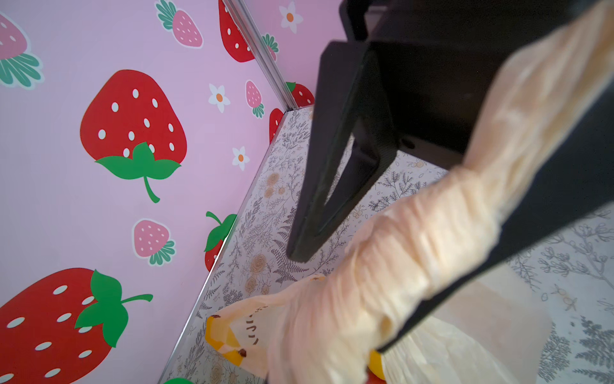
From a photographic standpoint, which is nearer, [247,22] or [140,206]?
[140,206]

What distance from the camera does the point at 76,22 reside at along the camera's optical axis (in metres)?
0.33

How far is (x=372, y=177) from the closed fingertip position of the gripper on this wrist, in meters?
0.08

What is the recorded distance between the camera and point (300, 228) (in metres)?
0.09

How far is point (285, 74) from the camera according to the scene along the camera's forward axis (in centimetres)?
67.9

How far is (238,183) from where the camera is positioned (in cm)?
60.0

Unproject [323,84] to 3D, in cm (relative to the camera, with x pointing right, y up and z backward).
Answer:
(1.0, 4.1, -7.9)

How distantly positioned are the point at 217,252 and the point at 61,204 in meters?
0.30

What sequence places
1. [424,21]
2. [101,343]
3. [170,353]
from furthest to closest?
[170,353]
[101,343]
[424,21]

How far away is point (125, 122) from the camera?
38.8 centimetres

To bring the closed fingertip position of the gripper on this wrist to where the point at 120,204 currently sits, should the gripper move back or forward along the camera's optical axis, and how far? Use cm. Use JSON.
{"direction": "forward", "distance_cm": 29.2}

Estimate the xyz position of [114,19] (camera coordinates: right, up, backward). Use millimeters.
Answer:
(-316, 295, -370)

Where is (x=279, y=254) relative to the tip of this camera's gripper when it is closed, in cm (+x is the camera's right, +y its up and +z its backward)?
(-3.8, -5.1, -35.0)

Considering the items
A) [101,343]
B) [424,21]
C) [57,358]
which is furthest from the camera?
[101,343]

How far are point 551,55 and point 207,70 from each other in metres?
0.60

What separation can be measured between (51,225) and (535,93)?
0.50 meters

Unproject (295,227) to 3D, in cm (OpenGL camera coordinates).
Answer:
(-0.1, -1.0, -8.9)

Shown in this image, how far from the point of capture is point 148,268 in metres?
0.43

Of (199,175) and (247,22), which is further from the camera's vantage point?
(247,22)

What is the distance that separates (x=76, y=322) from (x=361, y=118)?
0.51 m

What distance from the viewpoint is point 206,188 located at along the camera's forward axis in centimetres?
52.1

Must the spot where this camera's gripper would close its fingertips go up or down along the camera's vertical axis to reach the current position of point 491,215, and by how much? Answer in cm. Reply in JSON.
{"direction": "up", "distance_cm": 4.8}

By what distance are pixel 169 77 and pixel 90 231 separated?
309 millimetres

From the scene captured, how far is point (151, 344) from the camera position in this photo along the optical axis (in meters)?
0.43

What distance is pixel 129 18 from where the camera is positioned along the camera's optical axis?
1.267 feet

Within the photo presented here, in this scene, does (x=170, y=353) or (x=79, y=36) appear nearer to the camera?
(x=79, y=36)

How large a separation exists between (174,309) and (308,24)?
705 millimetres
